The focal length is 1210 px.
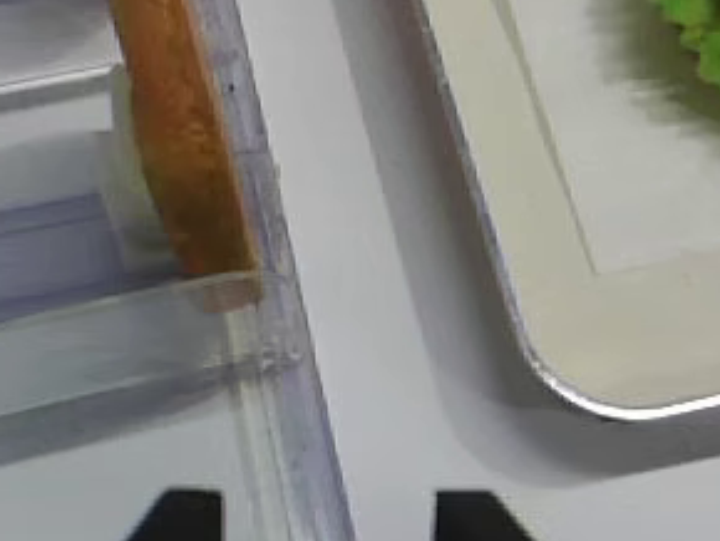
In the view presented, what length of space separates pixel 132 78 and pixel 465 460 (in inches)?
5.42

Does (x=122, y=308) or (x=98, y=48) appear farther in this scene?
(x=98, y=48)

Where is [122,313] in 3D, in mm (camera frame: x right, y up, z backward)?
(-69, -13, -351)

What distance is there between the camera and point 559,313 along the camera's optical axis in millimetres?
347

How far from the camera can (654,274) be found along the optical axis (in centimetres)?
35.5

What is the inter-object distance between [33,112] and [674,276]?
7.94 inches

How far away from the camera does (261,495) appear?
32.9 centimetres

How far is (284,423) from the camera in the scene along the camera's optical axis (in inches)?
13.29

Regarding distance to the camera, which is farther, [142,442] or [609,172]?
[609,172]

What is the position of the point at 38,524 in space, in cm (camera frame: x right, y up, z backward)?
(-8.7, -6.9, -32.5)

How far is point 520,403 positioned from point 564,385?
0.079 feet

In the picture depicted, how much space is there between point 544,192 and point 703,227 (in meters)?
0.047

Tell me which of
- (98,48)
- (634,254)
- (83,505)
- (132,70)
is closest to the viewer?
(132,70)

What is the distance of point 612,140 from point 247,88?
114 mm

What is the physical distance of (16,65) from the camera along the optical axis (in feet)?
1.276

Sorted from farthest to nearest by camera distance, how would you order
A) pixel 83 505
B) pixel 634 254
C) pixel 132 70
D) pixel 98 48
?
pixel 98 48 > pixel 634 254 > pixel 83 505 > pixel 132 70

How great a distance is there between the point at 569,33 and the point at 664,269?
0.281 feet

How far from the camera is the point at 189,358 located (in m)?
0.345

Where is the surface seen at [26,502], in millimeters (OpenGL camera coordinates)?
(-91, -63, -327)

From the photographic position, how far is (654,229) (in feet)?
1.185

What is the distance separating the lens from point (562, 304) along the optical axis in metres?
0.349

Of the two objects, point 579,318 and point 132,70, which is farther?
point 579,318

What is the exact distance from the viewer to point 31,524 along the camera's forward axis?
1.066 ft
